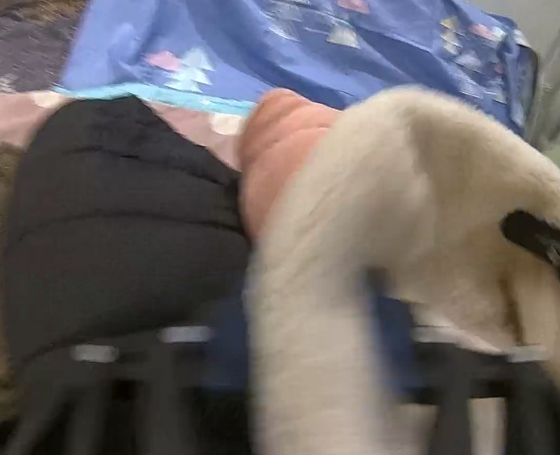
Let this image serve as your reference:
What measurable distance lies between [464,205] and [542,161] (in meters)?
0.045

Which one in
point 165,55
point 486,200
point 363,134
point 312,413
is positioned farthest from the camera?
point 165,55

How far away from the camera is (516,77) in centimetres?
77.7

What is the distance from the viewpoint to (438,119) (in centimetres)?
10.5

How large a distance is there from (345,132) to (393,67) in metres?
0.811

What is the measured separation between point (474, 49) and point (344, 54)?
0.453m

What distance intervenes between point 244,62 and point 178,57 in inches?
6.42

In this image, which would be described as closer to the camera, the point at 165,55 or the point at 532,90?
the point at 165,55

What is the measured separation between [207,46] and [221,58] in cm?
4.8

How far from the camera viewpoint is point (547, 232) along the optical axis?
0.105 metres

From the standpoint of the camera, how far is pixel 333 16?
0.668 meters

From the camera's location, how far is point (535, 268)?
0.377 feet

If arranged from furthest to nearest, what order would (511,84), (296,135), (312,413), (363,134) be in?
(511,84) > (296,135) > (363,134) > (312,413)

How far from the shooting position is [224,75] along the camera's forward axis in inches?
26.72

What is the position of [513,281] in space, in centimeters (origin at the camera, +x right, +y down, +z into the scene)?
(11.3, 3.0, 12.4)

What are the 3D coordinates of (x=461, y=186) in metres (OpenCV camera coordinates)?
(0.077, -0.016, 0.119)

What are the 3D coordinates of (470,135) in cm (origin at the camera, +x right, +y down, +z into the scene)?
(7.7, -3.6, 10.7)

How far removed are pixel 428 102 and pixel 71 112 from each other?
241 mm

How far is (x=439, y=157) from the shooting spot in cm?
11.2

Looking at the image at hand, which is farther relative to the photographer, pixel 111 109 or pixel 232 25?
pixel 232 25

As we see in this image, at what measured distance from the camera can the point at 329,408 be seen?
2.63 inches

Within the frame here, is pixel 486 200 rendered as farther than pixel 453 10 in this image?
No

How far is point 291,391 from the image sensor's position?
71 mm
